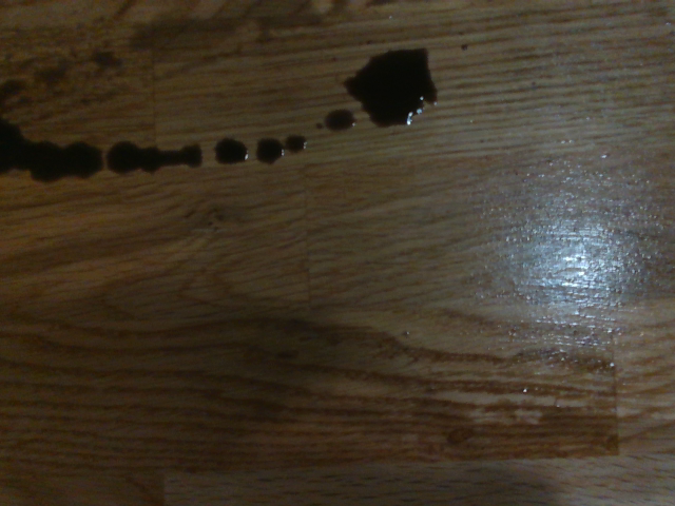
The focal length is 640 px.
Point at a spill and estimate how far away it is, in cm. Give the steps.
Position in the image: (391, 84)
Opposite edges: (363, 107), (427, 63)
Size in the image = sqrt((427 - 363)**2 + (107 - 63)**2) = 78 px
True size ~ 2.6 cm
Distance = focal length * true size / size in the image = 640 * 2.6 / 78 = 21.3 cm
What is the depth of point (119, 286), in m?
0.213
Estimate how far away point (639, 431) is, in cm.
20.9
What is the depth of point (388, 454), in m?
0.209
